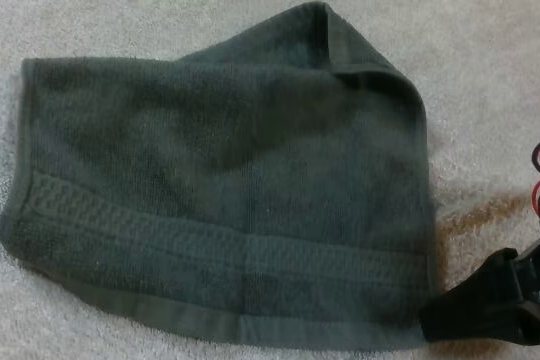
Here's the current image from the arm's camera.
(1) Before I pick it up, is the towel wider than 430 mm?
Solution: no
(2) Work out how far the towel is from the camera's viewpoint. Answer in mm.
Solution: 372
